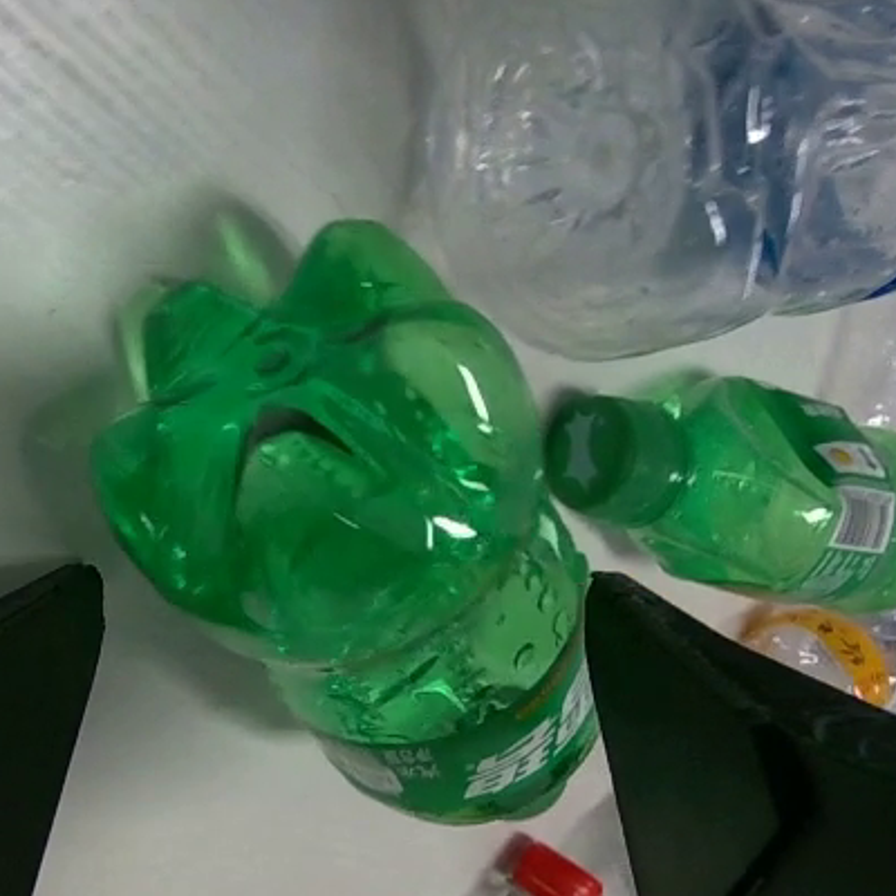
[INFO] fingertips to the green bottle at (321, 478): 0.045 m
